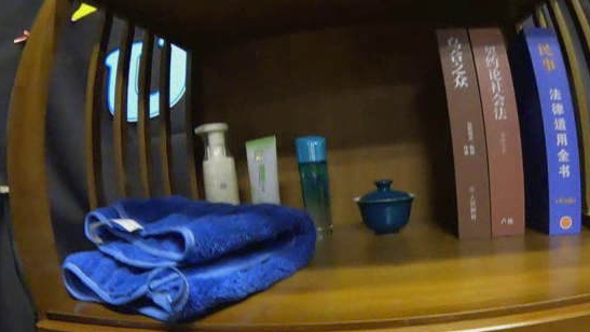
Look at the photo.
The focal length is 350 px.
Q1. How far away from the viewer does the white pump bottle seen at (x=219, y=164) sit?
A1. 465 millimetres

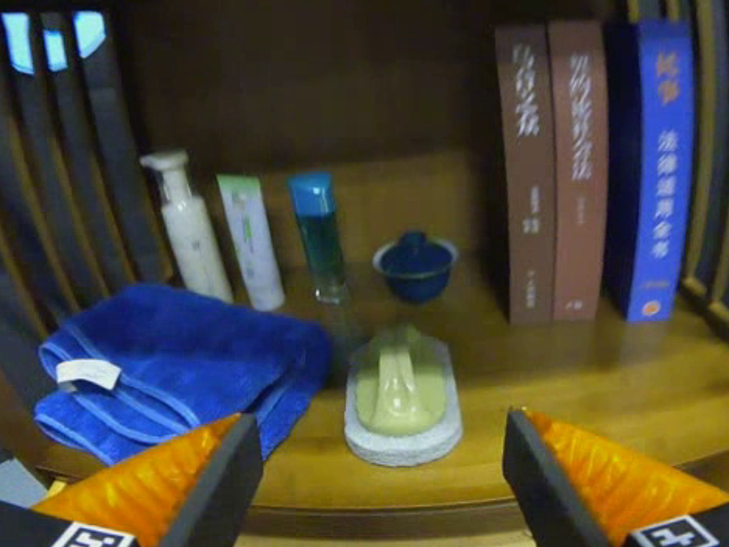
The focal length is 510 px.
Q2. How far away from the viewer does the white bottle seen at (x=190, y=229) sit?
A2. 454 millimetres

